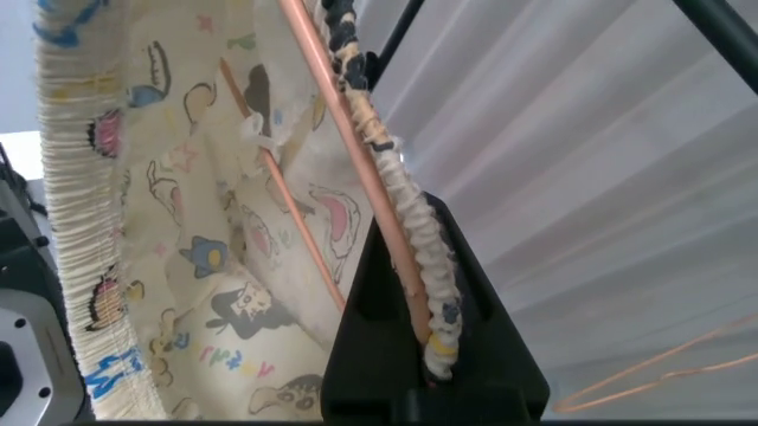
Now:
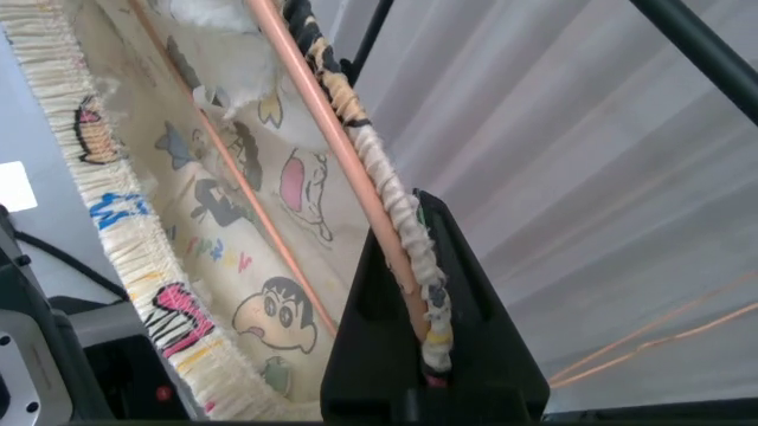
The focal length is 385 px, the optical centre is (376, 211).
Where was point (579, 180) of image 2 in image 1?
[600, 190]
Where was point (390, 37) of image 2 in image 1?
[414, 32]
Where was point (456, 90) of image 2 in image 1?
[479, 90]
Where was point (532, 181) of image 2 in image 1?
[550, 188]
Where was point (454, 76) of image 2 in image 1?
[477, 76]
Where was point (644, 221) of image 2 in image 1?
[665, 237]
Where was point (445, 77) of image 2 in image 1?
[469, 76]
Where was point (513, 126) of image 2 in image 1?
[535, 130]
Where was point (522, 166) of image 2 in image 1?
[542, 172]
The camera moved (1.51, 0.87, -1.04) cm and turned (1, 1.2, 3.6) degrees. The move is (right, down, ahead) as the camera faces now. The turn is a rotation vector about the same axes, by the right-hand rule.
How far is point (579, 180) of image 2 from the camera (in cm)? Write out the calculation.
Match in image 1: (600, 190)
Lens distortion: small
Without the rotation = (600, 190) rotated by (-1, -1.2, -3.6) degrees = (588, 183)
Parallax in x = 588 - 579 = 9 px, too small to triangulate
Depth by eye ≈ 95.2 cm
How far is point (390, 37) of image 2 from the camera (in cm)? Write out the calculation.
Match in image 1: (414, 32)
Lens distortion: small
Without the rotation = (414, 32) rotated by (-1, -1.2, -3.6) degrees = (395, 39)
Parallax in x = 395 - 390 = 5 px, too small to triangulate
Depth by eye ≈ 125.5 cm
